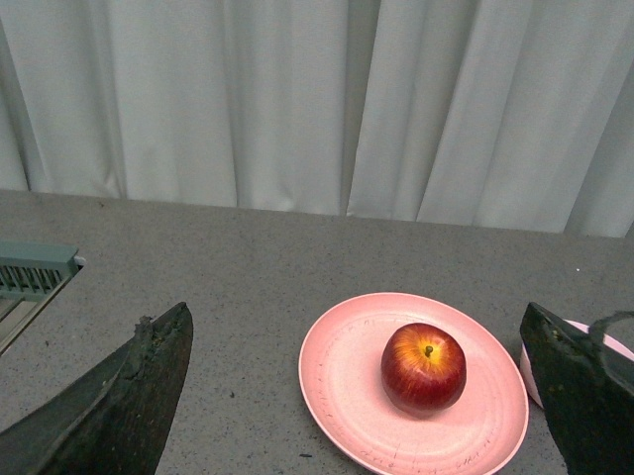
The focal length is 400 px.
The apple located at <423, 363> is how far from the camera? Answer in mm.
approx. 348 mm
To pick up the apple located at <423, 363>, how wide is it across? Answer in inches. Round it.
approx. 3 in
